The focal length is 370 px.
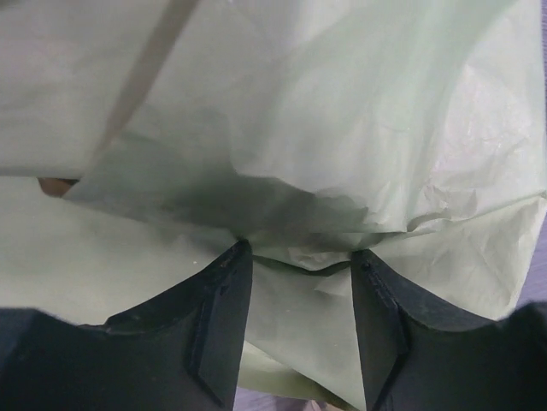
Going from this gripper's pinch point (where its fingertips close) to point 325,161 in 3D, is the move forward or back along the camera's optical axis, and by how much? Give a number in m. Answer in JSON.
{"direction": "back", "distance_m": 0.044}

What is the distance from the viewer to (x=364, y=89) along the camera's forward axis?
3.98 inches

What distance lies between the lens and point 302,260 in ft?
0.438

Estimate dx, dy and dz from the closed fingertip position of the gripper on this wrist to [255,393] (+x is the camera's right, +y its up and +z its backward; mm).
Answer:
(-20, -80, -46)

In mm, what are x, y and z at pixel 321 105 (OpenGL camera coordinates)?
(13, 27, -100)

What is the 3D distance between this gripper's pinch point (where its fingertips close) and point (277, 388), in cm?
6.9

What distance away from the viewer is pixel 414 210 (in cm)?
11.8

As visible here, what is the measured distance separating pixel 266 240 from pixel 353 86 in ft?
0.195

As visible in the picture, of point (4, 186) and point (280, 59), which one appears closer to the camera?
point (280, 59)

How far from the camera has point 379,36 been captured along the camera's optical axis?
98 mm

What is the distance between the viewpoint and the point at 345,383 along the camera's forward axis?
0.477 ft

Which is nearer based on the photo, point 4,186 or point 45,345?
point 45,345

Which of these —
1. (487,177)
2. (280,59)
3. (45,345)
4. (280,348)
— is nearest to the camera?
(45,345)

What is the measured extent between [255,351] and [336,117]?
0.107 meters

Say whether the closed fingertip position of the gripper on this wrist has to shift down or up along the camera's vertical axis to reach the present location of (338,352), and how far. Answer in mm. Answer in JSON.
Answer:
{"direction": "down", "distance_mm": 38}

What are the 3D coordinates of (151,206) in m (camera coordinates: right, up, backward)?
(-0.041, 0.000, -0.128)

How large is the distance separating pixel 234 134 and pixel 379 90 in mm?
43

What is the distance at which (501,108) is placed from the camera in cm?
11.4

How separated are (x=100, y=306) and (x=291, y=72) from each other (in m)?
0.112

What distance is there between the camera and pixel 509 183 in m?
0.121

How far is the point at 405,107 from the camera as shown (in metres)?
0.105

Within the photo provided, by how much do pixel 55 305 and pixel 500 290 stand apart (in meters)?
0.167

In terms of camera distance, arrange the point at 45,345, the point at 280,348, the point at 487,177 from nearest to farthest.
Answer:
the point at 45,345
the point at 487,177
the point at 280,348

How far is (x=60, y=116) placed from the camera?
0.391 ft

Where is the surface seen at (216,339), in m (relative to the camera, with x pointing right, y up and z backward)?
(-0.013, -0.032, -0.090)

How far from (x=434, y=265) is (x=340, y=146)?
0.065 meters

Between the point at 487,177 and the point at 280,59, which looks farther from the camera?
the point at 487,177
